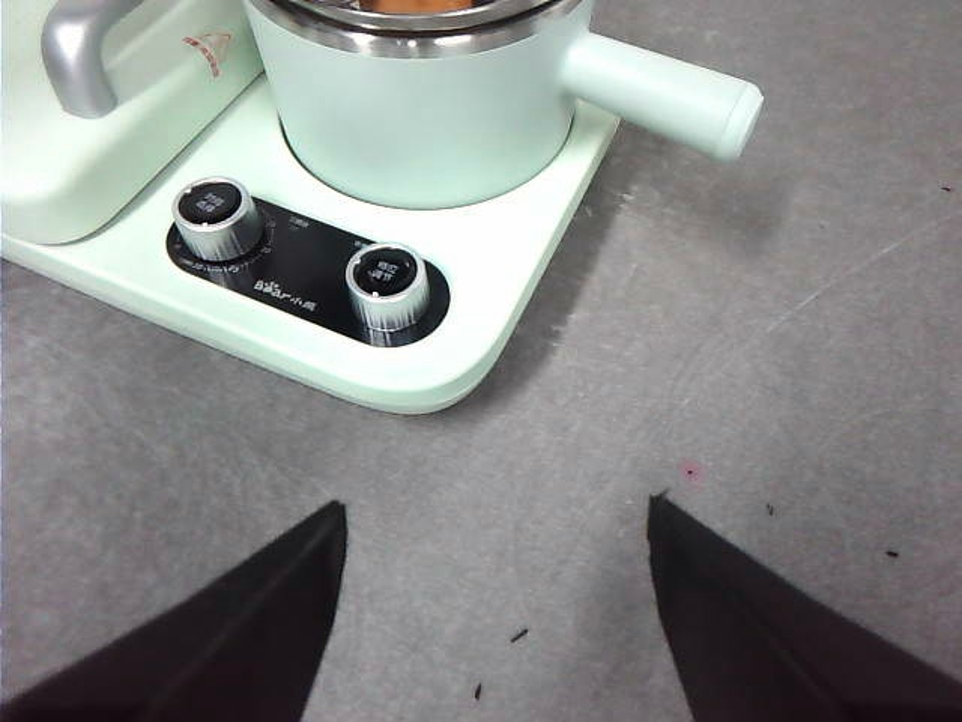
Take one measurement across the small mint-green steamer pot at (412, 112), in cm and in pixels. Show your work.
Actual size ≈ 20.8 cm
Opposite edges: (277, 104), (761, 104)
Size in pixels = 761 - 277 = 484 px
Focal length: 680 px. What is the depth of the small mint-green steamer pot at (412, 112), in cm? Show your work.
Depth = focal length · actual size / size in pixels = 680 · 20.8 / 484 = 29.2 cm
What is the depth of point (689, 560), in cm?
9.7
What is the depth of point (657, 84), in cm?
27.7
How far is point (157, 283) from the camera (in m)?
0.295
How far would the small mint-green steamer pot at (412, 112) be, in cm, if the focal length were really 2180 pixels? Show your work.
Depth = focal length · actual size / size in pixels = 2180 · 20.8 / 484 = 93.7 cm
